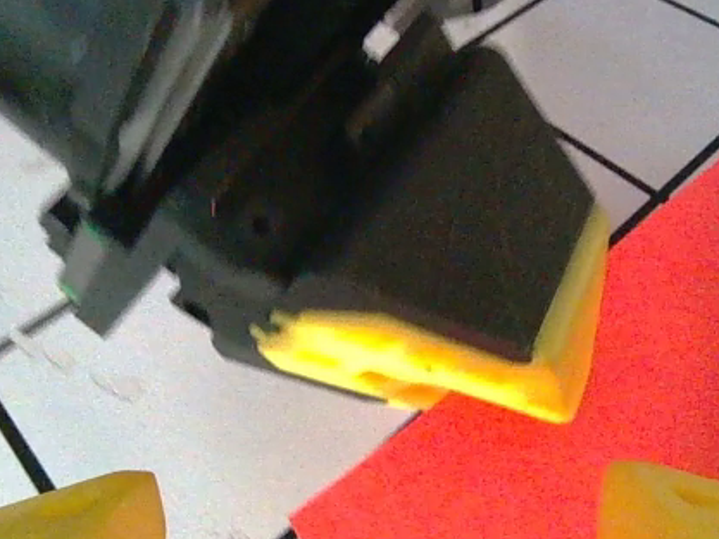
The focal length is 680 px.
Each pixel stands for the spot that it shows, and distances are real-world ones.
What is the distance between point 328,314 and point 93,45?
47mm

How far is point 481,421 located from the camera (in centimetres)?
12.6

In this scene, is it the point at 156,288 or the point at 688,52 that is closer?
the point at 156,288

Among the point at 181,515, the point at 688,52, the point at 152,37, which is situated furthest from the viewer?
the point at 688,52

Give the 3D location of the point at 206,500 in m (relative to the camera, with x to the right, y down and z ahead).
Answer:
(-0.039, 0.059, 0.176)

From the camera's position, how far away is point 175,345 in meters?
0.202

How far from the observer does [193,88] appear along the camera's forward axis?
0.078 m

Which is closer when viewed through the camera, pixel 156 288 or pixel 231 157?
pixel 231 157

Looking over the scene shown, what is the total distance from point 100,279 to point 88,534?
0.054m

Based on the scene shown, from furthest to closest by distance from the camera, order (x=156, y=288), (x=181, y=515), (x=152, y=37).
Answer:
(x=156, y=288) > (x=181, y=515) > (x=152, y=37)

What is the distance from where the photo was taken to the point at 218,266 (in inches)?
3.58

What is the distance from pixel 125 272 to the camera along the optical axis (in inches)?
4.30

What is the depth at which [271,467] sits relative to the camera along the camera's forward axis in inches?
7.09

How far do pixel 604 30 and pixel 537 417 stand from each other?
0.212 m

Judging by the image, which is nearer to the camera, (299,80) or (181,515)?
(299,80)

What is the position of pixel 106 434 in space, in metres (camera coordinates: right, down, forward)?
(-0.069, 0.045, 0.186)

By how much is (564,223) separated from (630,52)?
0.193 metres

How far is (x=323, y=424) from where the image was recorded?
0.186m

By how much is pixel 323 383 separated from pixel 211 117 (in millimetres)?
57

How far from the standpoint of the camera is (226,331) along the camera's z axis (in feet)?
0.383

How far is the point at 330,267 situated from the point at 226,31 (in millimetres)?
34

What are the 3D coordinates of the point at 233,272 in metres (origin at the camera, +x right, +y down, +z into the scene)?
(-0.017, 0.000, 0.091)

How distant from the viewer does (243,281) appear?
92 mm
